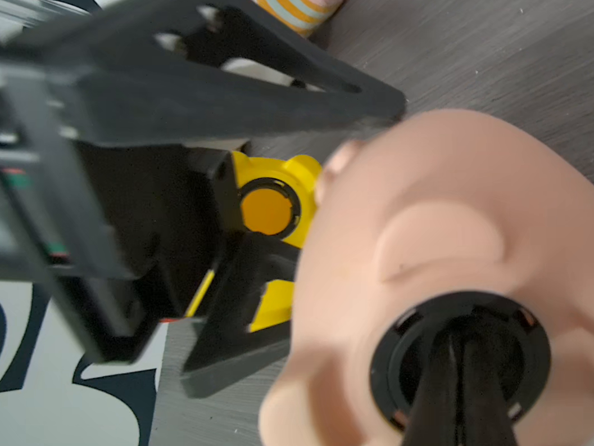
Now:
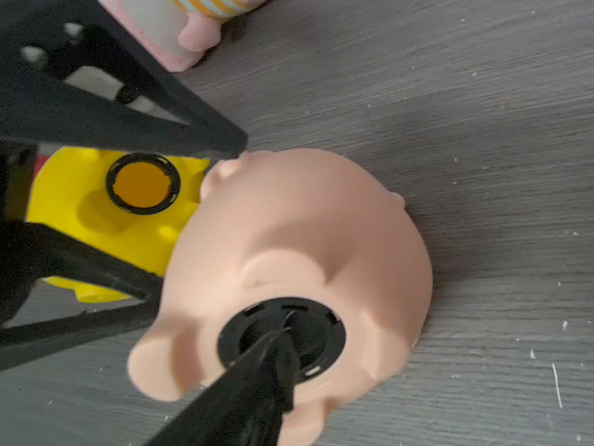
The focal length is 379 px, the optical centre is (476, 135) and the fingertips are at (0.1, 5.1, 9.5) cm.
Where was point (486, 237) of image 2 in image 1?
out of view
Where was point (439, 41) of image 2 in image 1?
out of view
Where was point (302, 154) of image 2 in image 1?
[424, 117]
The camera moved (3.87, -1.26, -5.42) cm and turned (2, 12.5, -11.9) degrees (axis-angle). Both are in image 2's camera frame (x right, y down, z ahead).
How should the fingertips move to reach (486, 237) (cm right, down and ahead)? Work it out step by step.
In image 1: out of view, so can't triangulate
Depth ≈ 22.0 cm
Right of the camera ≈ 0.6 cm
Down from the camera ≈ 5.5 cm
From the fingertips = (right, down, depth) − fingertips = (0.6, 5.5, 22.0) − (0.1, 5.1, 9.5) = (0.5, 0.4, 12.5) cm
Would the fingertips close on that exact spot? no
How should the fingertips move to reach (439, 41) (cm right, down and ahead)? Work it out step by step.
In image 1: out of view, so can't triangulate
Depth ≈ 28.8 cm
Right of the camera ≈ -2.8 cm
Down from the camera ≈ -6.7 cm
From the fingertips = (right, down, depth) − fingertips = (-2.8, -6.7, 28.8) − (0.1, 5.1, 9.5) = (-2.9, -11.8, 19.3) cm
Would the fingertips close on that exact spot? no
